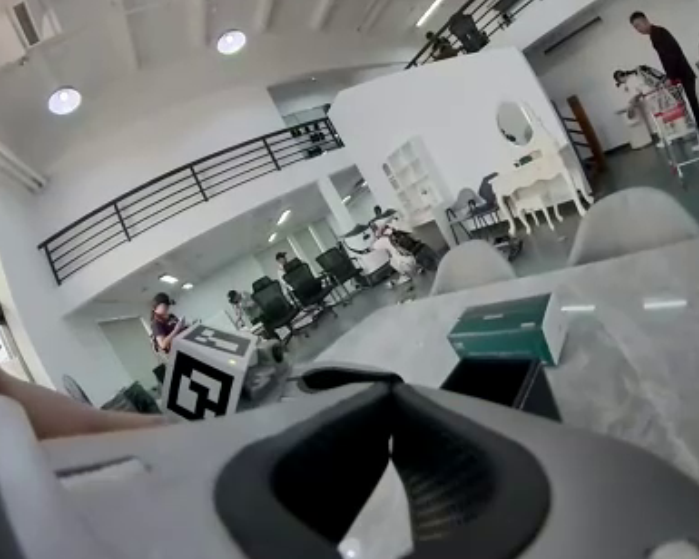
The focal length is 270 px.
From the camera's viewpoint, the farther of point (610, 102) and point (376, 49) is point (376, 49).
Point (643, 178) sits 6.5 ft from the camera.
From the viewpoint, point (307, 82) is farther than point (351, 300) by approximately 2.8 ft.
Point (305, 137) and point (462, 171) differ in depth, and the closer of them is point (462, 171).
